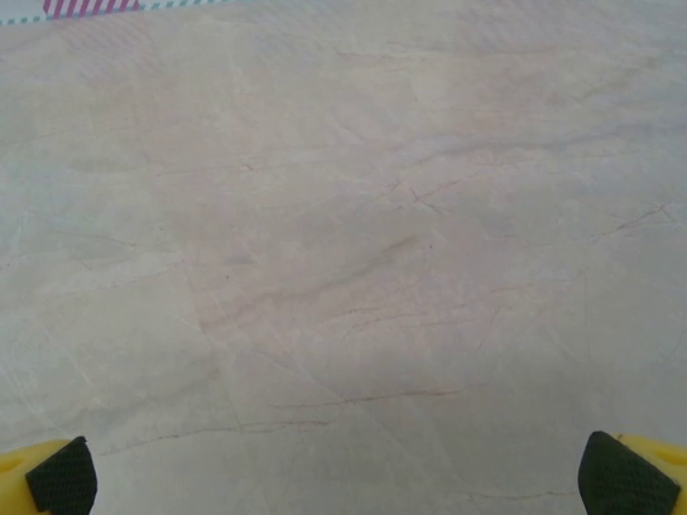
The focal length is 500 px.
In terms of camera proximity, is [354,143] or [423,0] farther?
[423,0]

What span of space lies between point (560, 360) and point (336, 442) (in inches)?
3.20

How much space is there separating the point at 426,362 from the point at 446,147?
118 millimetres

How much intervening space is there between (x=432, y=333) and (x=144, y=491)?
0.367 ft

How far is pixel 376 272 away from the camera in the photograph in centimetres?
20.3

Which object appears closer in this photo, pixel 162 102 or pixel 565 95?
pixel 565 95

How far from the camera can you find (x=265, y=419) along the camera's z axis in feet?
0.550

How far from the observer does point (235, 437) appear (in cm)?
16.5

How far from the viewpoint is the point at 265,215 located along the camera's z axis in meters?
0.230

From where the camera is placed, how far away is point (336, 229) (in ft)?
0.722

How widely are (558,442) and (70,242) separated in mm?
223

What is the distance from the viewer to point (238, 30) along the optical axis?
1.141ft

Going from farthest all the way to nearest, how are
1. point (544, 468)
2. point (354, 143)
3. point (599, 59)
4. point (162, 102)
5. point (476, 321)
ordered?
point (162, 102) > point (599, 59) > point (354, 143) > point (476, 321) > point (544, 468)

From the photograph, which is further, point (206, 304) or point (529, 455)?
point (206, 304)

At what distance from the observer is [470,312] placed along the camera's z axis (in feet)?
0.610

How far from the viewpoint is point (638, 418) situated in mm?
156

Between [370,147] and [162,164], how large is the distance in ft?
0.364

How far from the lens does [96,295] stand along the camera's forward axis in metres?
0.211

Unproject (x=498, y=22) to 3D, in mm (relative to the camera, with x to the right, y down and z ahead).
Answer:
(96, -146, 315)

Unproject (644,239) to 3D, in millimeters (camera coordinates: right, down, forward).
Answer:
(119, -7, 199)

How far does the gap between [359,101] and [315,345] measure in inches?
6.01

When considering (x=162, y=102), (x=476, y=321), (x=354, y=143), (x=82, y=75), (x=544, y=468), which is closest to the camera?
(x=544, y=468)

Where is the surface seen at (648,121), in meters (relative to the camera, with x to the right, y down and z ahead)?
(0.146, -0.065, 0.242)
